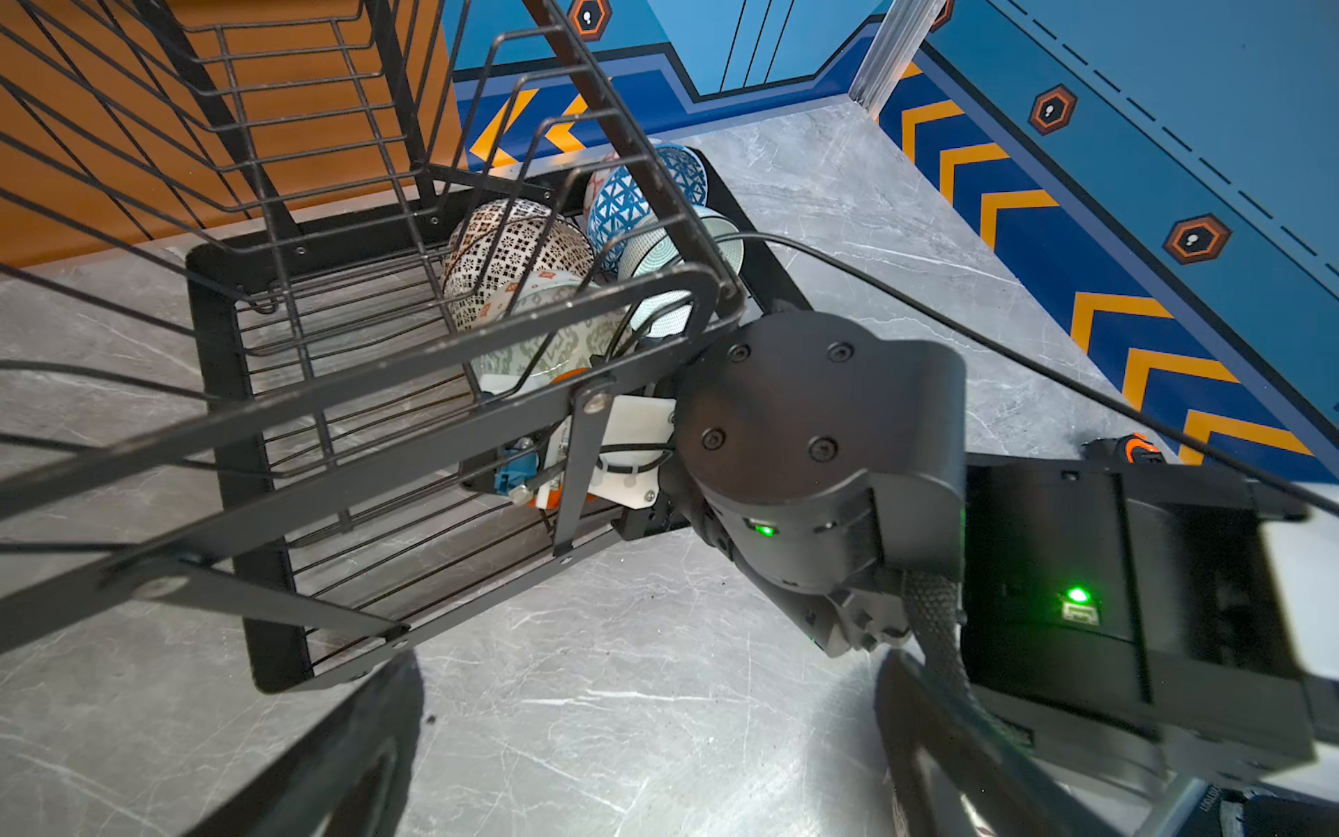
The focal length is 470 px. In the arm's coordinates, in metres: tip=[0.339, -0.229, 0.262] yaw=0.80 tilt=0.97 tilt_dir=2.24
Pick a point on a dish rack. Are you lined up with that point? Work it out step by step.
Dish rack: pixel (214, 347)
Spot straight below the gripper: (579, 681)
Offset right in the image ≈ -0.244 m
Offset up in the image ≈ 0.178 m
Image right, in the arm's axes = (cos(yaw), sin(yaw)) = (cos(0.80), sin(0.80)) = (0.697, 0.717)
Image up, in the arm's axes = (-sin(yaw), cos(yaw)) = (-0.717, 0.697)
Move = offset right · image right + offset up · image up = -0.244 · (0.697, 0.717) + 0.178 · (-0.717, 0.697) = (-0.298, -0.051) m
New position = tip + move = (0.339, -0.229) + (-0.298, -0.051) = (0.041, -0.280) m
Distance to move = √((-0.298)² + (-0.051)²) = 0.302 m
Lined up (within 0.02 m)? 0.302 ≥ 0.02, so no
